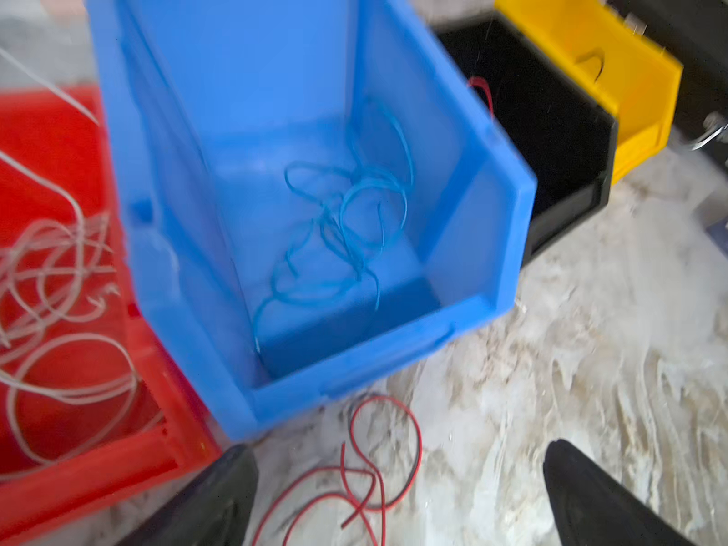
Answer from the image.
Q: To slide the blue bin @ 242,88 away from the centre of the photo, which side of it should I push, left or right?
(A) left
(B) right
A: B
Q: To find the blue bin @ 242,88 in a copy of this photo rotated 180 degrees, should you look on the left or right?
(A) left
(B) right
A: B
